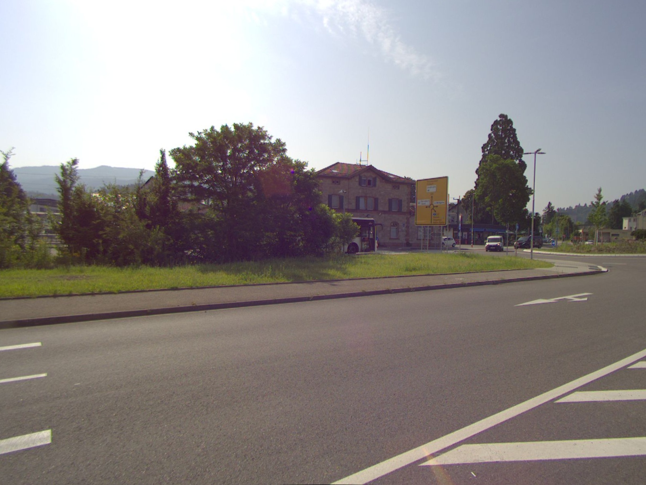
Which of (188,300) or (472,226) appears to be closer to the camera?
(188,300)

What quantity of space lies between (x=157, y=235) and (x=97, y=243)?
2.17 meters

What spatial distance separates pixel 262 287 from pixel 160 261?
6.51m

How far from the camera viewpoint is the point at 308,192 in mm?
23077

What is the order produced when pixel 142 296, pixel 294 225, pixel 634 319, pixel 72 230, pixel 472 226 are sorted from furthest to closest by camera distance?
pixel 472 226
pixel 294 225
pixel 72 230
pixel 142 296
pixel 634 319

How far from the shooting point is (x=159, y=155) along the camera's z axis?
1905 cm

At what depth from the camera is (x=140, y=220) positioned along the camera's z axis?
49.9 feet

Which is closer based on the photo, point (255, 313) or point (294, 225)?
point (255, 313)

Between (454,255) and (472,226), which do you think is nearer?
(454,255)

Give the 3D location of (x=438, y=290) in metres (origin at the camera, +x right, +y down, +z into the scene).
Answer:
(3.58, 1.44, 12.25)

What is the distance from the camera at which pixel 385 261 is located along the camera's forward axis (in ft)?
62.6

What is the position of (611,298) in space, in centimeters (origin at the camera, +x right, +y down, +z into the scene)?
(804, 150, 1095)

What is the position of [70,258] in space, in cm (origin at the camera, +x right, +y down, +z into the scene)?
(-882, 56, 1404)

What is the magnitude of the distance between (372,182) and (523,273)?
1441 inches

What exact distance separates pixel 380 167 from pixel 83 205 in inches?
1800

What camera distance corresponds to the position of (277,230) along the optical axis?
2427 centimetres

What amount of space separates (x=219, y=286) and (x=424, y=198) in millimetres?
23856

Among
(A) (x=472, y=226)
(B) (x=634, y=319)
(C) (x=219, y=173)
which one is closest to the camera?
(B) (x=634, y=319)

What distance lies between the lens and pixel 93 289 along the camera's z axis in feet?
31.6

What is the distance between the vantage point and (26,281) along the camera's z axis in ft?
32.4

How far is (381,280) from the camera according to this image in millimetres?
13416

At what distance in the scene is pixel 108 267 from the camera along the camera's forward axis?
13032 mm

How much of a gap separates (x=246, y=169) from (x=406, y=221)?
39495mm
